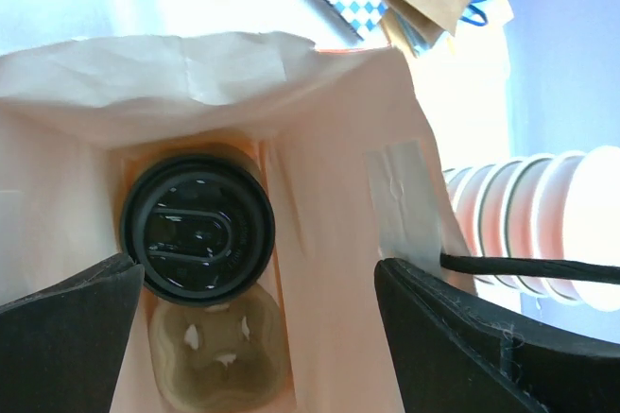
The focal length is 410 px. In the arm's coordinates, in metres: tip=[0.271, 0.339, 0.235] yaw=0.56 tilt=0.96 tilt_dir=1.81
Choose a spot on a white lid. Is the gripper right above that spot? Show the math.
White lid: at (611, 213)
Going straight down, the gripper lands at: (188, 250)
Error right in the picture: about 0.206 m
Error up in the picture: about 0.022 m
Picture right, in the arm's axes = (cos(yaw), sin(yaw)) = (cos(0.56), sin(0.56)) = (0.847, 0.531)
Picture up, in the arm's axes = (-sin(yaw), cos(yaw)) = (-0.531, 0.847)
Move = error right * picture right + error up * picture up = 0.206 * (0.847, 0.531) + 0.022 * (-0.531, 0.847) = (0.163, 0.128) m
Target = tip + move = (0.271, 0.339) + (0.163, 0.128) = (0.434, 0.467) m
Distance to move = sqrt(0.163^2 + 0.128^2) = 0.207 m
Lined up (within 0.02 m)? 0.207 >= 0.02, so no
